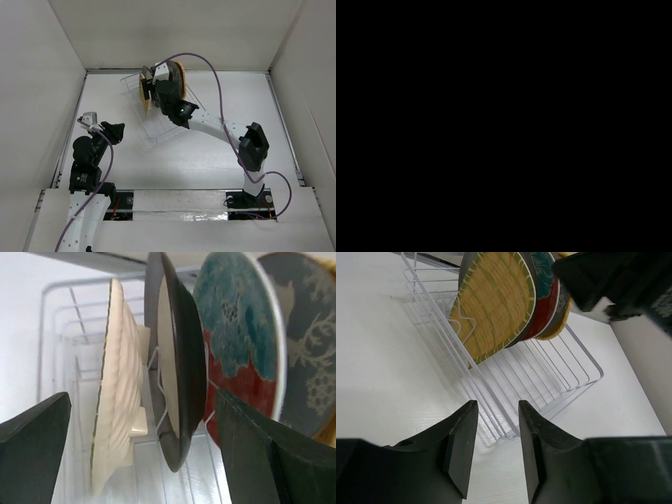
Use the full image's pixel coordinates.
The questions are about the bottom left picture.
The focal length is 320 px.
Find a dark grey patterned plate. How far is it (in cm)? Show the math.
Pixel: (308, 340)
Endpoints: (299, 253), (322, 429)
Span in the image = sqrt((322 - 299)^2 + (429 - 253)^2) = 177 px
Actual span: about 16.1 cm
Distance from the camera = focal length * actual span / span in the image = 320 * 16.1 / 177 = 29.1 cm
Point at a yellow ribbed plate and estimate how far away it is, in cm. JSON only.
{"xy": [119, 388], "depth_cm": 19.8}
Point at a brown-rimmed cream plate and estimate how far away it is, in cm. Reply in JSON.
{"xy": [177, 364], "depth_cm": 22.3}
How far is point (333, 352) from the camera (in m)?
0.260
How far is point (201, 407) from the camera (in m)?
0.252
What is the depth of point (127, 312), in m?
0.218
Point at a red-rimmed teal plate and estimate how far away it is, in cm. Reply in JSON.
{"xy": [240, 324], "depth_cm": 32.1}
